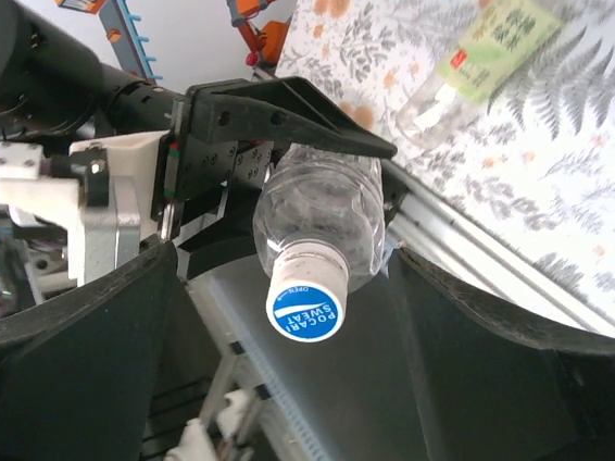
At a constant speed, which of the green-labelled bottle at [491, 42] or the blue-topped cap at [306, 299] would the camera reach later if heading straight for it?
the green-labelled bottle
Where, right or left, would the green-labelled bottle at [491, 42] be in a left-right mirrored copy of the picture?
left
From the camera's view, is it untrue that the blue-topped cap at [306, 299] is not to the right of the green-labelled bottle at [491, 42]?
no
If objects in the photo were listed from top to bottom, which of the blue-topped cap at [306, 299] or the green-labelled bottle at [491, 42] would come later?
the blue-topped cap
